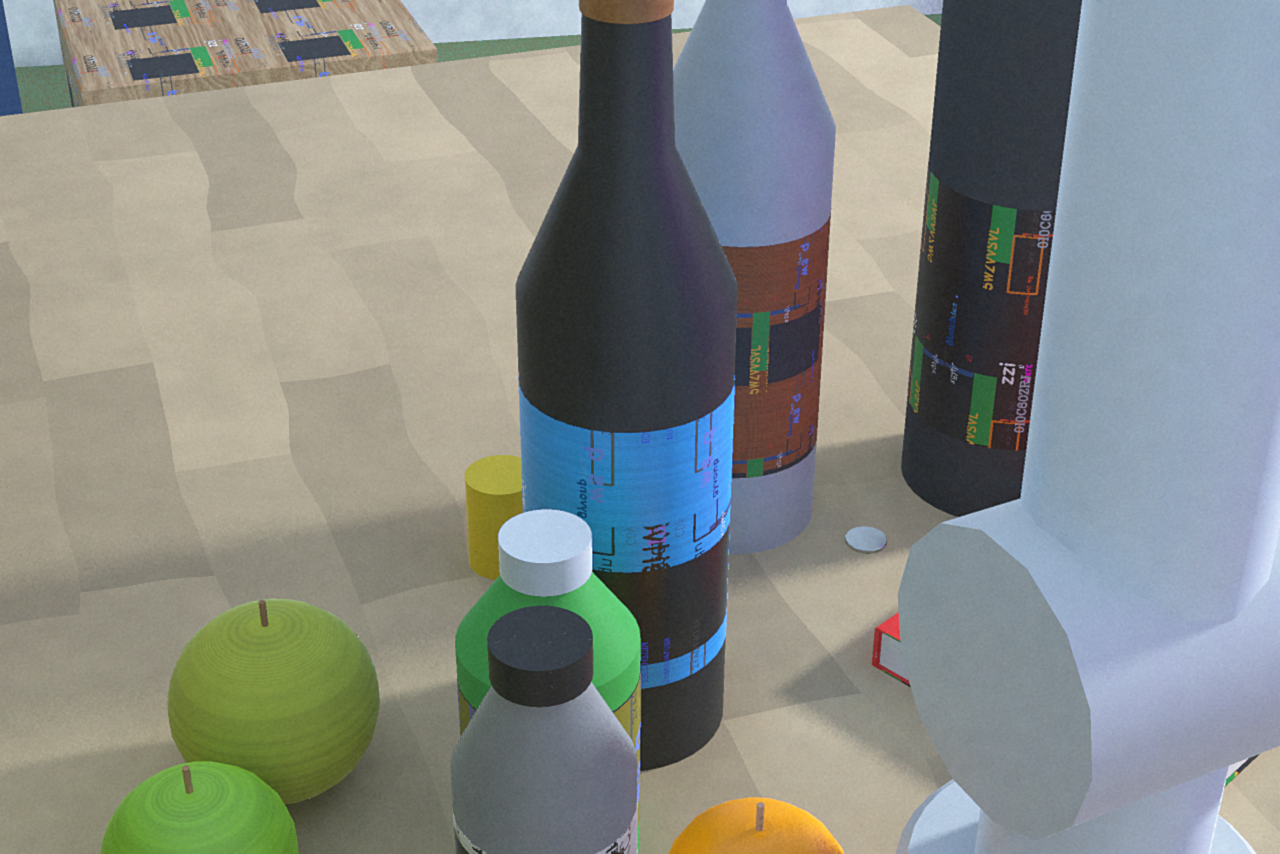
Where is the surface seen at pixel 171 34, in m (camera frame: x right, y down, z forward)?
(-0.639, -0.535, 2.582)

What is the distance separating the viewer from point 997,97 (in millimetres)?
752

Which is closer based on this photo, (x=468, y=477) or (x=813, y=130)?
(x=813, y=130)

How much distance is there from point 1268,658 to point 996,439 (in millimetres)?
307

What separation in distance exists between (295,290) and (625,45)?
49.4 centimetres

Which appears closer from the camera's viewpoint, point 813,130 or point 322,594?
point 813,130

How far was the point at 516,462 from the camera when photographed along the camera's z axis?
31.98 inches

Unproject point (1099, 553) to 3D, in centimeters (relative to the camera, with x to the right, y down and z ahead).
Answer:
(12.5, 3.4, 51.6)

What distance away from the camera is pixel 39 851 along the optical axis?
675mm

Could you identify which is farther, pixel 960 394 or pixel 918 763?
pixel 960 394

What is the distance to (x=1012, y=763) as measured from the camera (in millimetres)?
545

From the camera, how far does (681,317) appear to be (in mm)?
618

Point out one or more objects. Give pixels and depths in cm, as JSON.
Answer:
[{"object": "bottle", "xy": [636, 372], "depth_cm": 62.1}]

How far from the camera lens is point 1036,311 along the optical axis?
0.794 metres

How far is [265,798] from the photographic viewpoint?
2.052 feet

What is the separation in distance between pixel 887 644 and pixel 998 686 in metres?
0.216

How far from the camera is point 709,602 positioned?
689 mm

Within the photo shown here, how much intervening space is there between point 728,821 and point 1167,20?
0.962 feet
